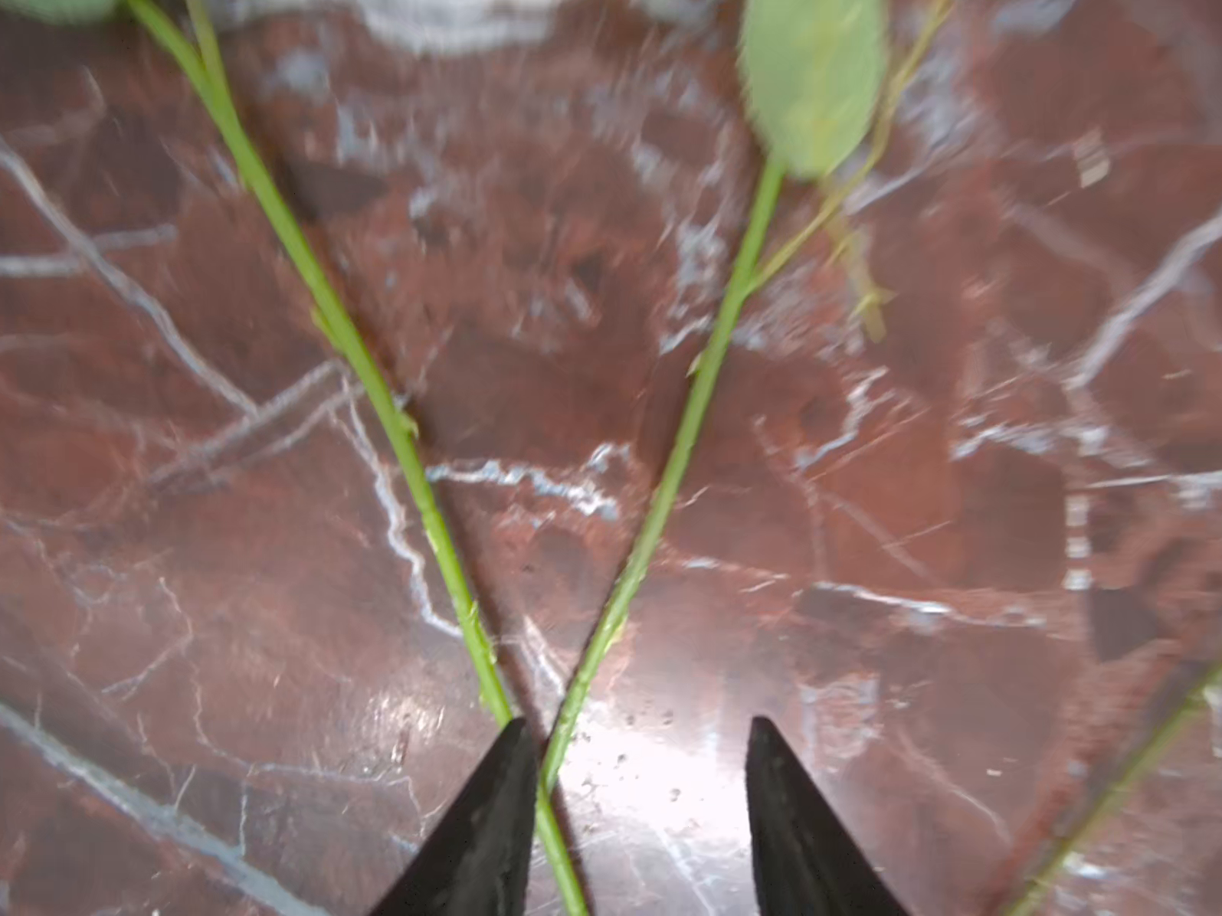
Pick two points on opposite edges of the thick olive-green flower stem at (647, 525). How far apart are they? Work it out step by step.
Actual size: about 17.5 cm
Edges: (547, 793), (782, 164)
Size in pixels = sqrt((782 - 547)^2 + (793 - 164)^2) = 671 px
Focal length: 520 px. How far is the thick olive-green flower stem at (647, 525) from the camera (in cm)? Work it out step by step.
Depth = focal length * actual size / size in pixels = 520 * 17.5 / 671 = 13.6 cm
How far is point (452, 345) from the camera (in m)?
0.135
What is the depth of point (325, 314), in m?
0.130
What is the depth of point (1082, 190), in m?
0.143
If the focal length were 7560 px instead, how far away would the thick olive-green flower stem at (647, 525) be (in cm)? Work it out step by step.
Depth = focal length * actual size / size in pixels = 7560 * 17.5 / 671 = 197.2 cm
